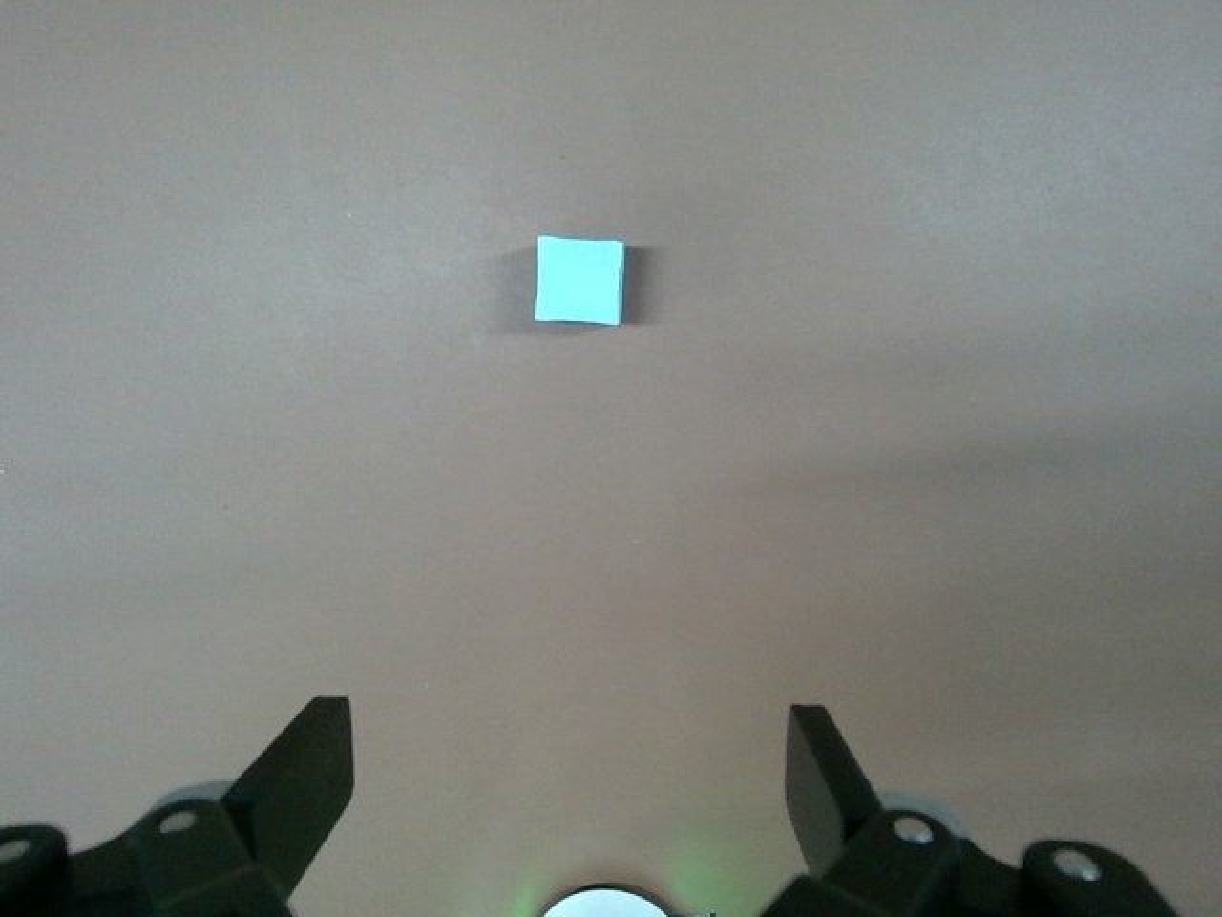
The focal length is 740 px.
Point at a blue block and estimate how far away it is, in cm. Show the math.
Location: (579, 268)
Edge pixels: (538, 277), (620, 282)
Size in the image = sqrt((620 - 538)^2 + (282 - 277)^2) = 82 px
Real size ≈ 5.9 cm
Distance = focal length * real size / size in the image = 740 * 5.9 / 82 = 53.2 cm
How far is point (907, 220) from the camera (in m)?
0.565
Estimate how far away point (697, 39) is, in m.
0.543
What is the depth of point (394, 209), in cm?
57.6
